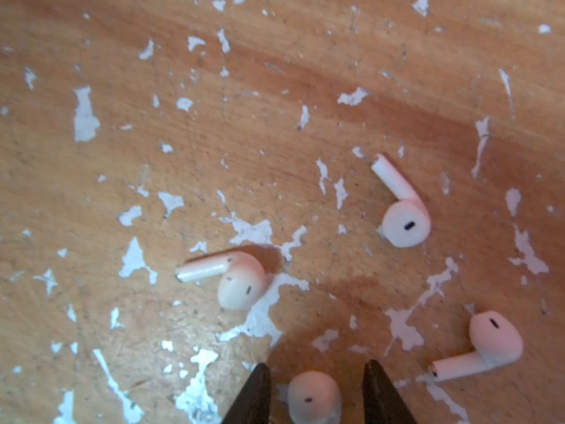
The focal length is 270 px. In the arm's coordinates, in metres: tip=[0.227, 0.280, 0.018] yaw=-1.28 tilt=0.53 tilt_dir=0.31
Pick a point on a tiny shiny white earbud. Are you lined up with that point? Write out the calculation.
Tiny shiny white earbud: pixel (243, 280)
Where the gripper would land: (315, 372)
Gap right in the image ~ -0.023 m
Gap up in the image ~ 0.032 m
Image right, in the arm's axes = (cos(yaw), sin(yaw)) = (cos(-1.28), sin(-1.28)) = (0.287, -0.958)
Image up, in the arm's axes = (-sin(yaw), cos(yaw)) = (0.958, 0.287)
Move = gap right * image right + gap up * image up = -0.023 * (0.287, -0.958) + 0.032 * (0.958, 0.287) = (0.024, 0.031) m
Goal = tip + move = (0.227, 0.280) + (0.024, 0.031) = (0.251, 0.311) m
Length of the move = sqrt(0.024**2 + 0.031**2) = 0.039 m
Lined up (within 0.02 m)? 0.039 >= 0.02, so no
